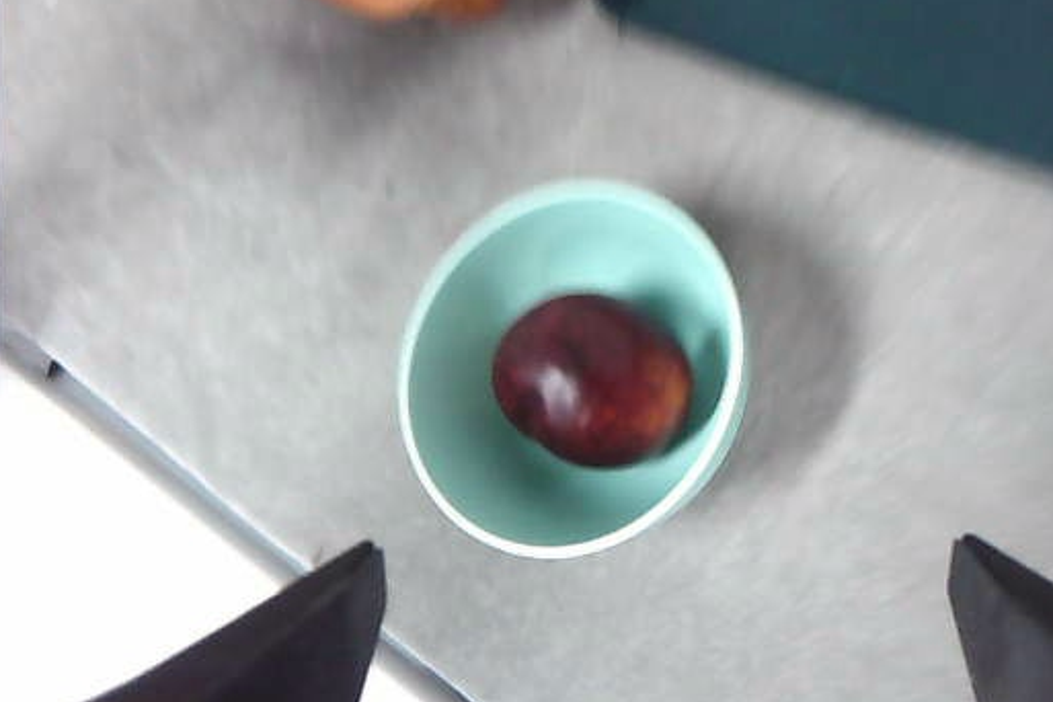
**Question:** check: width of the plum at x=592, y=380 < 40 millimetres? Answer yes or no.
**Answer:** No.

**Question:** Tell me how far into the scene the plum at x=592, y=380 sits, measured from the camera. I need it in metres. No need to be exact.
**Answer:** The depth is 0.29 metres.

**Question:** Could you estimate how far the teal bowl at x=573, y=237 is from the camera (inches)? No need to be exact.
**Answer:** 13 inches or so.

